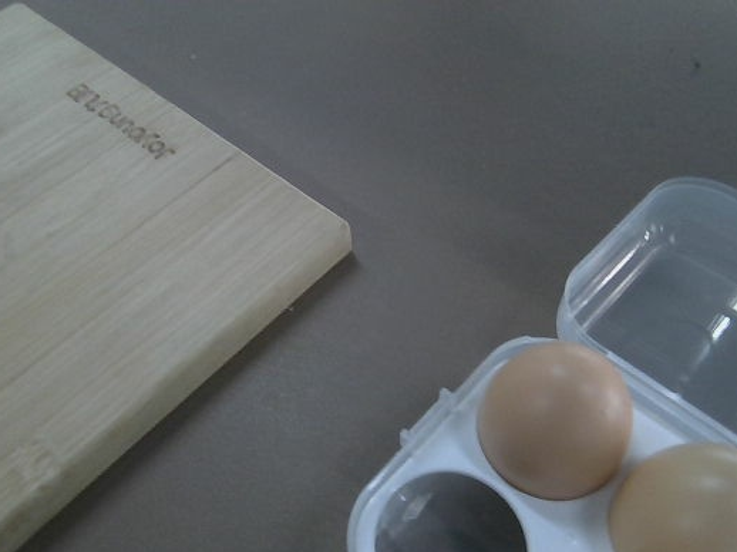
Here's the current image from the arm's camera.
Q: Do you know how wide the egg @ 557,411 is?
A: 4.1 cm
